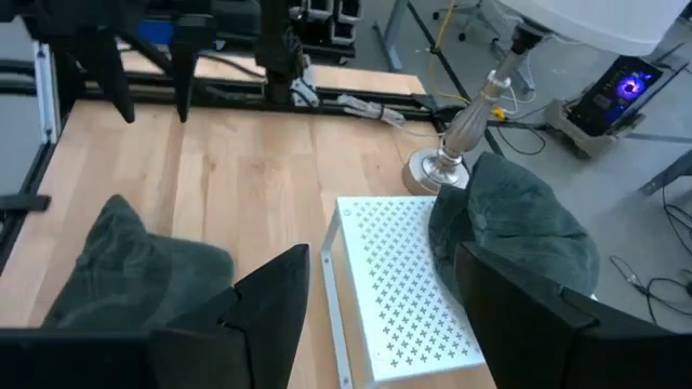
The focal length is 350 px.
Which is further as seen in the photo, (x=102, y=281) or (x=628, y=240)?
(x=628, y=240)

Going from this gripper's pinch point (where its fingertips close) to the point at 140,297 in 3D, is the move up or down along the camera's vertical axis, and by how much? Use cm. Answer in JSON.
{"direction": "down", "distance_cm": 9.4}

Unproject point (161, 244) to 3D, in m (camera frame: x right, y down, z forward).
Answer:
(-0.229, 0.059, 0.426)

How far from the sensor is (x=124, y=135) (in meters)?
0.60

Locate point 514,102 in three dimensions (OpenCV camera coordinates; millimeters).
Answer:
(1290, -733, 2693)

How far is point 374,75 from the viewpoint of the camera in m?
0.89

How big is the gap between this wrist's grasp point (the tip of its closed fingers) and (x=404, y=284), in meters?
0.30

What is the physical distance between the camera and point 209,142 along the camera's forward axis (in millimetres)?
635

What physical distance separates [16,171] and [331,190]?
476 millimetres

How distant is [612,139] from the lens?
233.0 cm

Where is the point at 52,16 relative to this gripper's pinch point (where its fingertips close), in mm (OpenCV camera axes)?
(-204, -136, 117)

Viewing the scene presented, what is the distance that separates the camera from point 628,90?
212.8 cm

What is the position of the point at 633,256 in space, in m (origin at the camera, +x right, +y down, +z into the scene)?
(1.624, 0.343, 1.964)

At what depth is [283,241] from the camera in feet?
1.80

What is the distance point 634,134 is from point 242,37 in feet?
11.77

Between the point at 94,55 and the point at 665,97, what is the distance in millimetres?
4743

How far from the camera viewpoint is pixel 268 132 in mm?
686

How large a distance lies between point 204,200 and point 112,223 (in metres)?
0.15

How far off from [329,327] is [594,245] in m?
0.34

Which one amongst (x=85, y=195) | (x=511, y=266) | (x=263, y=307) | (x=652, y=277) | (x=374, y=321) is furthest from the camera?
(x=652, y=277)

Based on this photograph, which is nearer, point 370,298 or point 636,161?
point 370,298

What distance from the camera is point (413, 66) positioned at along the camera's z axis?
2658mm

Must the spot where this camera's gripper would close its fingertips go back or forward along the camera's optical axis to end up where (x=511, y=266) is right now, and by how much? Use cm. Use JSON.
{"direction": "back", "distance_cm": 2.3}

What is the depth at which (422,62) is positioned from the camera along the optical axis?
2.73 m

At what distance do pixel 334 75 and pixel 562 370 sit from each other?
848 mm

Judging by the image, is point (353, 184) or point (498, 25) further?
point (498, 25)

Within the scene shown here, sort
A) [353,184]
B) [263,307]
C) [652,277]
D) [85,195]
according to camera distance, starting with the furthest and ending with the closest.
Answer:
[652,277]
[353,184]
[85,195]
[263,307]
